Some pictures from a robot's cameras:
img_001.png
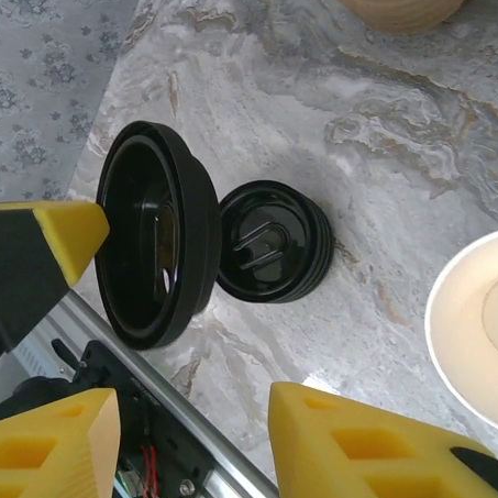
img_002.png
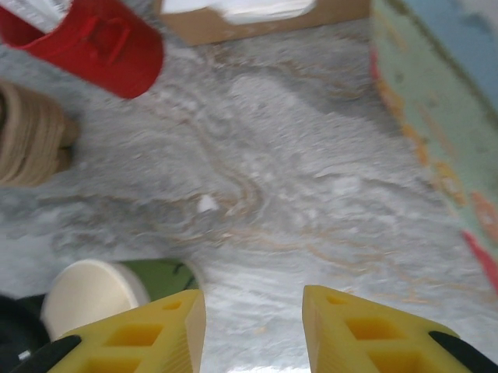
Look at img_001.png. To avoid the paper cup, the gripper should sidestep left.
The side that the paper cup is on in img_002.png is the left.
